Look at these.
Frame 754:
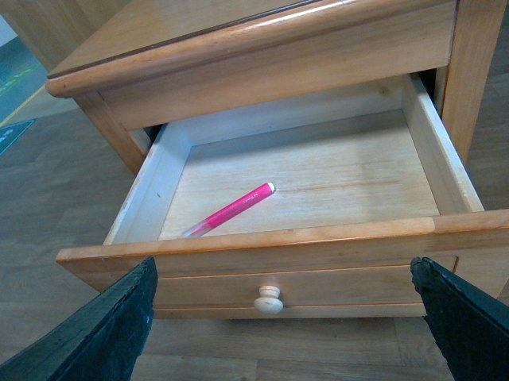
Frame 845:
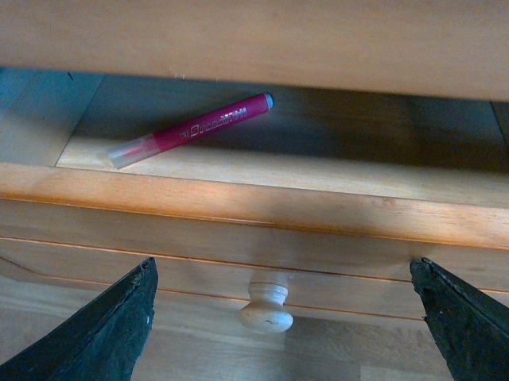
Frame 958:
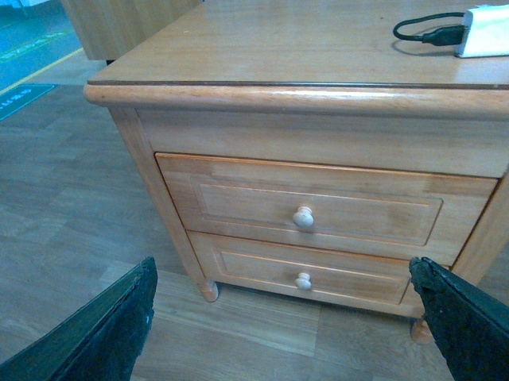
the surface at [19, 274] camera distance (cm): 82.0
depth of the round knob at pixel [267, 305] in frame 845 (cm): 12.8
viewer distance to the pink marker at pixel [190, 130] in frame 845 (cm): 23.2
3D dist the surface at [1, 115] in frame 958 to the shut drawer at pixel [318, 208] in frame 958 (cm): 195.0
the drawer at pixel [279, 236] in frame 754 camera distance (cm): 23.4
